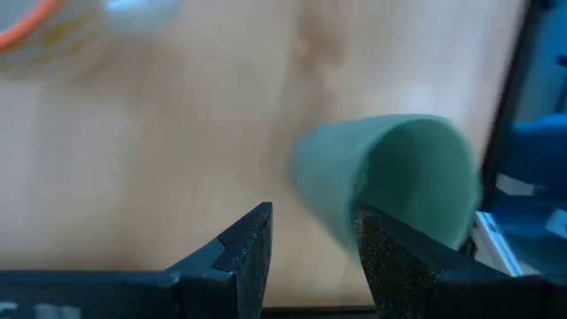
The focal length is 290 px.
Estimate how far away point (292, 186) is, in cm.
22.5
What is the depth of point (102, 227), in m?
0.181
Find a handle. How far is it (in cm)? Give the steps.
Position in the image: (138, 16)
Opposite edges: (110, 16), (175, 16)
Size in the image = 175 - 110 = 65 px
Physical size ~ 3.6 cm
Distance from the camera = focal length * physical size / size in the image = 290 * 3.6 / 65 = 16.1 cm
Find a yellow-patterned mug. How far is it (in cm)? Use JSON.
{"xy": [56, 31], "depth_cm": 15.8}
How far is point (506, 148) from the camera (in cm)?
30.1
